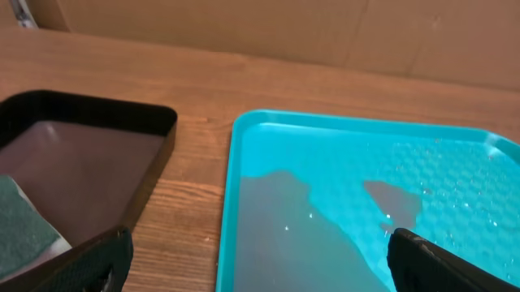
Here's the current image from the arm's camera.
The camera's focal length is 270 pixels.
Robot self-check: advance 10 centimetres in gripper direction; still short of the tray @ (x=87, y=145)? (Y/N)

Y

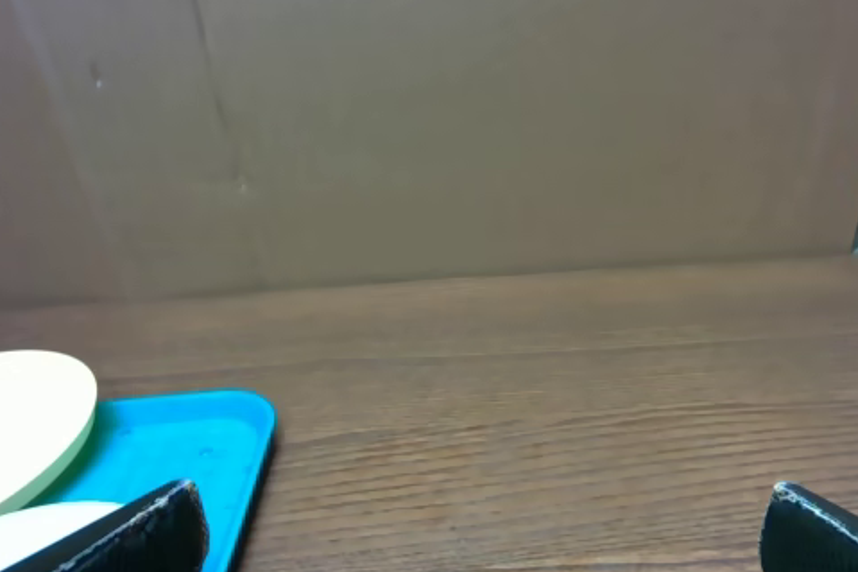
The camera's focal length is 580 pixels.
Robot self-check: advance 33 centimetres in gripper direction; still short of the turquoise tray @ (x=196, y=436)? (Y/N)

N

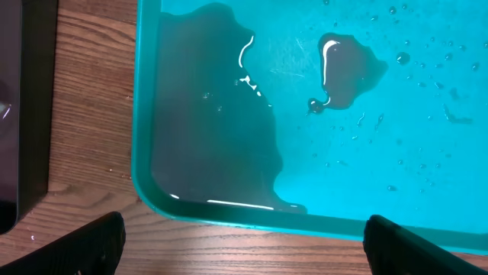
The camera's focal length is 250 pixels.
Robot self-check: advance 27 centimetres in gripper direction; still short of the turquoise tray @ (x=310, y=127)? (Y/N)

N

